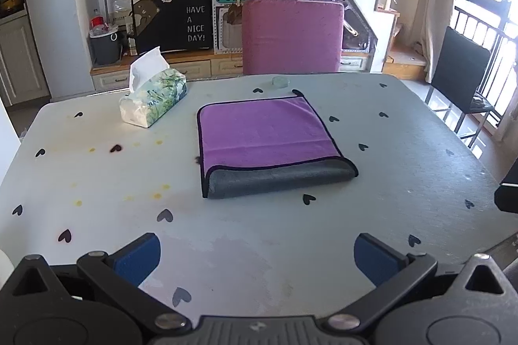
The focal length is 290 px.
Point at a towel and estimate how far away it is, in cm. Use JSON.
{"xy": [270, 144], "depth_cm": 62.9}
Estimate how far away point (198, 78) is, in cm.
227.5
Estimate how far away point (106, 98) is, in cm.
76.0
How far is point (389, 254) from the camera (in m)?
0.11
